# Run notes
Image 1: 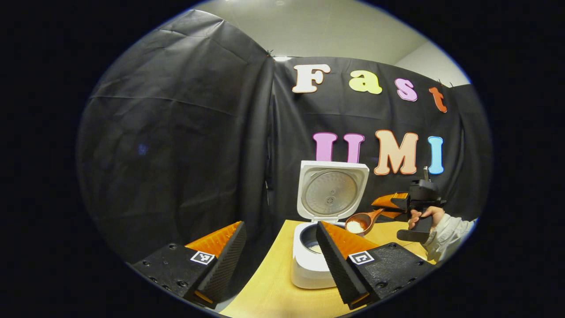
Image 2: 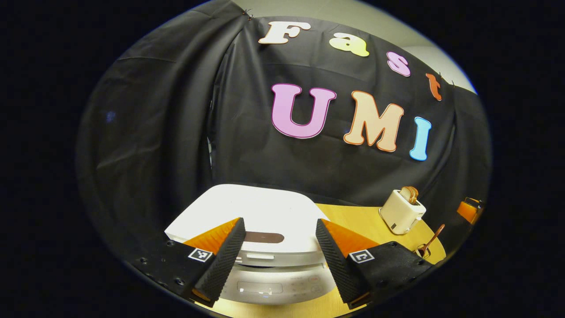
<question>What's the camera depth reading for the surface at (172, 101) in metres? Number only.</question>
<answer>0.380</answer>
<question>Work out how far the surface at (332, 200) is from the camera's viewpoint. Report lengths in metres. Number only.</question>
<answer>0.691</answer>
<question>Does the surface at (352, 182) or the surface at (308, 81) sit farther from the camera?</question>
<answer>surface at (352, 182)</answer>
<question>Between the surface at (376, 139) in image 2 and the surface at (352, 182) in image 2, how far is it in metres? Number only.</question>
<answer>0.279</answer>
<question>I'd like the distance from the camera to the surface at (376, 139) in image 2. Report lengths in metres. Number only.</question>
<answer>0.564</answer>
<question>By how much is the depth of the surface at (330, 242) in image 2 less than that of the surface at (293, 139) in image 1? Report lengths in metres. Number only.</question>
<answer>0.786</answer>
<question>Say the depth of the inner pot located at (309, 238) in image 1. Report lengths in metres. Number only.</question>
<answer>0.425</answer>
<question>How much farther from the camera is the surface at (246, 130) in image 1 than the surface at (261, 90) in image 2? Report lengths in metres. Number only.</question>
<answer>0.137</answer>
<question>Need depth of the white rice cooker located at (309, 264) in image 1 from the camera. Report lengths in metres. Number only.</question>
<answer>0.233</answer>
